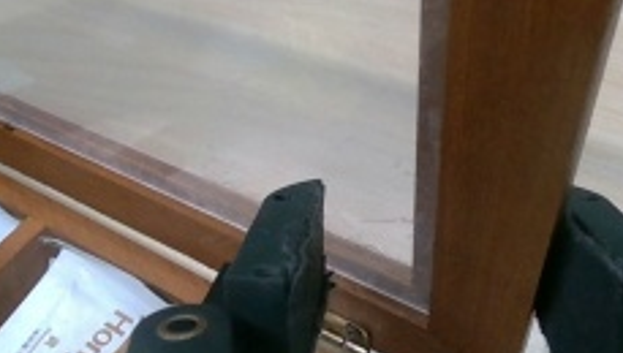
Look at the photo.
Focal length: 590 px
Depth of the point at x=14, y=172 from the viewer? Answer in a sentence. The point at x=14, y=172 sits 18.8 centimetres from the camera.
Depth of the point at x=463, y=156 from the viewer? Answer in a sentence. The point at x=463, y=156 sits 6.9 centimetres from the camera.
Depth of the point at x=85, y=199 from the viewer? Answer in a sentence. The point at x=85, y=199 sits 17.2 centimetres from the camera.
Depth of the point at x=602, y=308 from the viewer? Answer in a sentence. The point at x=602, y=308 sits 6.9 centimetres from the camera.
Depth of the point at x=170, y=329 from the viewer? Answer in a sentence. The point at x=170, y=329 sits 6.9 centimetres from the camera.
